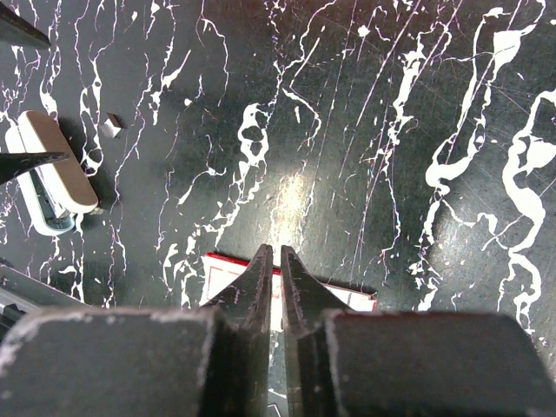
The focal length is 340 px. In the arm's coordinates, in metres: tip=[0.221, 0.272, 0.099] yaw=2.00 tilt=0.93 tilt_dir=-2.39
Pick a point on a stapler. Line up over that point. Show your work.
Stapler: pixel (56, 190)
Where the gripper would land: (330, 239)
Offset right in the image: about -0.220 m
Offset up in the image: about 0.039 m
Image right, in the arm's axes = (cos(yaw), sin(yaw)) = (cos(2.00), sin(2.00)) = (-0.416, 0.909)
Image up, in the arm's axes = (-sin(yaw), cos(yaw)) = (-0.909, -0.416)
Move = offset right * image right + offset up * image up = -0.220 * (-0.416, 0.909) + 0.039 * (-0.909, -0.416) = (0.056, -0.216) m
New position = tip + move = (0.221, 0.272) + (0.056, -0.216) = (0.277, 0.056) m
Distance to move = sqrt(0.056^2 + (-0.216)^2) = 0.223 m
Lined up already (within 0.02 m)? 0.223 >= 0.02, so no
